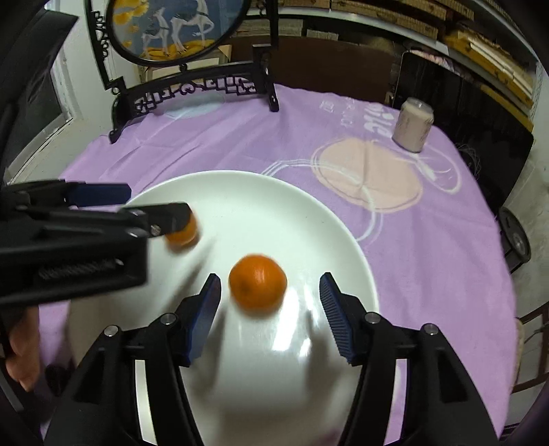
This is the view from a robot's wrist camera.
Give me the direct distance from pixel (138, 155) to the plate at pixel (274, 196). 0.269 m
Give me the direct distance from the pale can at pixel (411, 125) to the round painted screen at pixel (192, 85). 0.450 m
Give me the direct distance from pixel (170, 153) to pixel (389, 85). 1.019 m
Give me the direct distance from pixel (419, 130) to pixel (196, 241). 0.379 m
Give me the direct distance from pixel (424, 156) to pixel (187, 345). 0.421 m
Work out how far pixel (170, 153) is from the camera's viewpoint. 0.288 m
